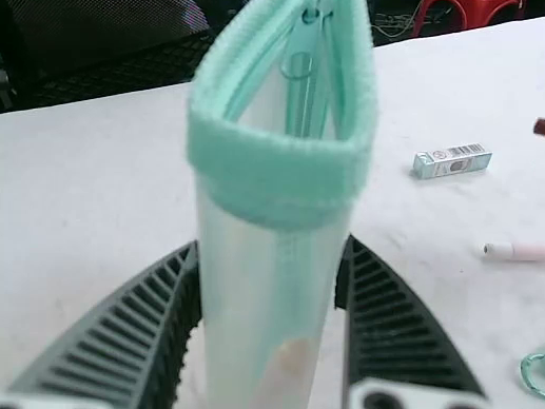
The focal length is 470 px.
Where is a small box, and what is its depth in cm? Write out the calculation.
Pixel: (452, 160)
Endpoints: (412, 167), (491, 154)
Size in the image = sqrt((491 - 412)**2 + (167 - 154)**2) = 80 px
True size ~ 6.0 cm
Distance from the camera = focal length * true size / size in the image = 470 * 6.0 / 80 = 35.2 cm
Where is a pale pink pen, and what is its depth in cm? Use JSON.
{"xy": [527, 250], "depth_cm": 30.7}
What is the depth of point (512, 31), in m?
0.588
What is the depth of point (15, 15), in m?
0.586
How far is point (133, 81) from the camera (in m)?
0.670
